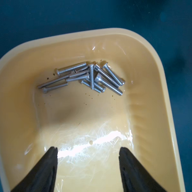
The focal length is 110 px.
How much more forward travel do the fingers need to be level with the storage box at <8, 102>? (Unit: cm) 2.5
Compute the distance along the gripper's forward axis from the finger tips to the screws at <87, 77>. (Unit: cm) 8.0
The gripper must shift which way to line up with the storage box at <8, 102>, left or right? left
What planar nudge makes the fingers point straight at the screws at <87, 77>? (Unit: cm) Count right and up as positive. [-0.2, +3.9]
